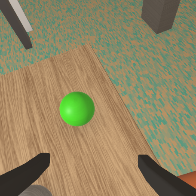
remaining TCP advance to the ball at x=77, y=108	126 millimetres
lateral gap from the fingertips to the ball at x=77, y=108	left by 35 millimetres
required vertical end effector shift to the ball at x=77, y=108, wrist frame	up by 46 millimetres
